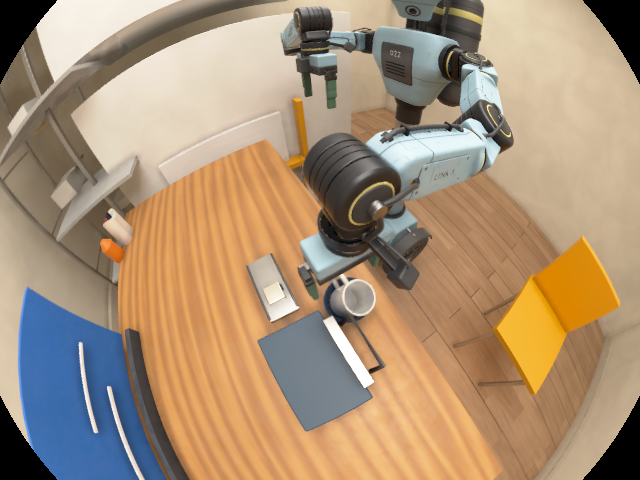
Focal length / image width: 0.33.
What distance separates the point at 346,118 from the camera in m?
1.231

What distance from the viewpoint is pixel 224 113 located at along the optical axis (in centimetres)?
85.4

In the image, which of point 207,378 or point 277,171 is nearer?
point 207,378

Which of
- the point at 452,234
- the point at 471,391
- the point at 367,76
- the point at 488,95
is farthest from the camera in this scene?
the point at 367,76

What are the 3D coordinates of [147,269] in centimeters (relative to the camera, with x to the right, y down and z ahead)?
(-62.7, 10.7, 59.8)

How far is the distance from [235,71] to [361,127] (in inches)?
78.50

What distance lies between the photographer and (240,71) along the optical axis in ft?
2.391

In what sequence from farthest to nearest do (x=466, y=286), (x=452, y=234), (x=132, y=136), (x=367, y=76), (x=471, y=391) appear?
(x=367, y=76)
(x=452, y=234)
(x=466, y=286)
(x=471, y=391)
(x=132, y=136)

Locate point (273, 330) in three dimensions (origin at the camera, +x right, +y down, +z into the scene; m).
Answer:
(-0.113, 0.220, 0.482)

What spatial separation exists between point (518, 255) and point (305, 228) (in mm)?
1871

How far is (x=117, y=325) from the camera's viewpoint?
1121 millimetres

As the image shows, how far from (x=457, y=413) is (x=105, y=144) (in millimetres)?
1623

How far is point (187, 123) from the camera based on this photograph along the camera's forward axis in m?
0.785

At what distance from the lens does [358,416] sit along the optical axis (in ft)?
1.166

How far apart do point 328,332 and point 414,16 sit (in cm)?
88.4

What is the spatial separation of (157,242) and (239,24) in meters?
0.987

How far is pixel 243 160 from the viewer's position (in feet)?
2.891

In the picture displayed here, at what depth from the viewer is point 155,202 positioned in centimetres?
79.7

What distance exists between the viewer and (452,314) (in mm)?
1127

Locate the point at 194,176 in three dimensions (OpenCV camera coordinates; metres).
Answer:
(-0.592, -0.300, 0.862)

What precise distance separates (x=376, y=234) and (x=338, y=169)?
7.3cm

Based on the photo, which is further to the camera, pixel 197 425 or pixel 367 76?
pixel 367 76

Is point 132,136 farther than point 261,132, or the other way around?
point 261,132
